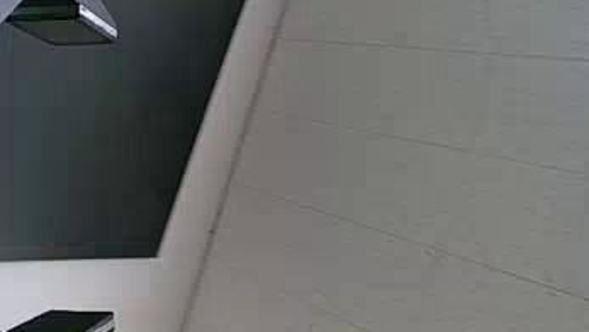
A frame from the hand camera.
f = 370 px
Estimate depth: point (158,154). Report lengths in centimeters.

Estimated at 108.4 cm.

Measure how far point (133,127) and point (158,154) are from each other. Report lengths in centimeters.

12.0 cm or so.

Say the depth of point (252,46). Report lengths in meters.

1.353 m or so.

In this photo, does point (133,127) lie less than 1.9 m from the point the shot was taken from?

yes

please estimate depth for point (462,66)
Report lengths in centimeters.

Its depth is about 110.3 cm.

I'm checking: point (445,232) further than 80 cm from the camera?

yes

